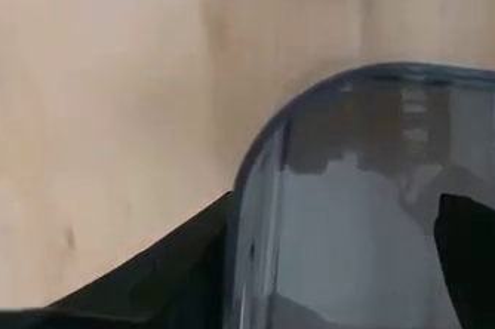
fingertips → the dark grey basket located at (383, 245) ... 2 in
